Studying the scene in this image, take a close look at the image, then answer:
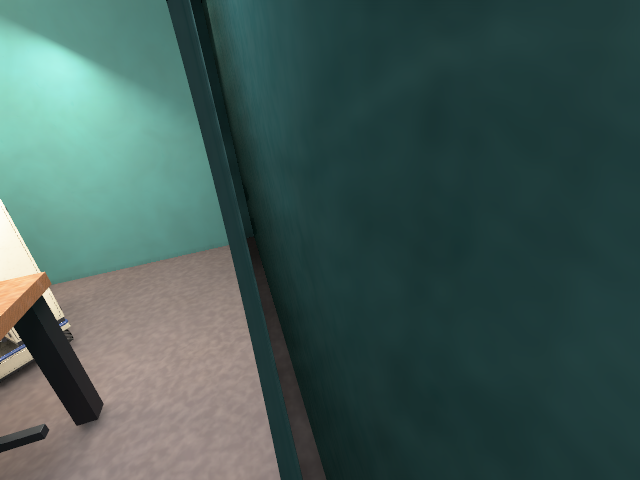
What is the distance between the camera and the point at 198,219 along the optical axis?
120.00 inches

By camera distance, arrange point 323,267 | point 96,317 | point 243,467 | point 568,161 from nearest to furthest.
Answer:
point 568,161 → point 323,267 → point 243,467 → point 96,317

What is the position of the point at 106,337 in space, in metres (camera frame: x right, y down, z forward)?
(-1.368, 0.625, 2.103)

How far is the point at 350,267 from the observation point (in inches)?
11.03

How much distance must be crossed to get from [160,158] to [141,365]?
5.622 ft

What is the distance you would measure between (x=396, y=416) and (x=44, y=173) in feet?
10.773

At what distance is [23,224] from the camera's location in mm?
2664

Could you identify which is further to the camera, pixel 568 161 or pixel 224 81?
pixel 224 81

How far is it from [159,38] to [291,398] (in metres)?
2.671

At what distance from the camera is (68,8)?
226.8cm

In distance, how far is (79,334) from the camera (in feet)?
7.115

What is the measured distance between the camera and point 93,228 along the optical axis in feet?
9.261

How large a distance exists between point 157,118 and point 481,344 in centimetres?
305.8

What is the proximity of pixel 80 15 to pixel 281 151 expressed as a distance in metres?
2.823

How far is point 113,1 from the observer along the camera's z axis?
7.616 feet

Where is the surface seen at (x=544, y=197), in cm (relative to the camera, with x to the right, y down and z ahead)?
(6.1, -1.1, 8.9)

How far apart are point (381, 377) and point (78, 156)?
10.323ft

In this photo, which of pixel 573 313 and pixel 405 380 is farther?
pixel 405 380

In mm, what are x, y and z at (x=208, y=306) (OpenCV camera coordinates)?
(-776, 463, 2284)

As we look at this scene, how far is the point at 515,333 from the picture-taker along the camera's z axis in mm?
110

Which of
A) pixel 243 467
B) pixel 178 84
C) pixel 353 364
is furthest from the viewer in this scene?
pixel 178 84

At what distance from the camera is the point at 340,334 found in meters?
0.382

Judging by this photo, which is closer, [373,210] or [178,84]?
[373,210]
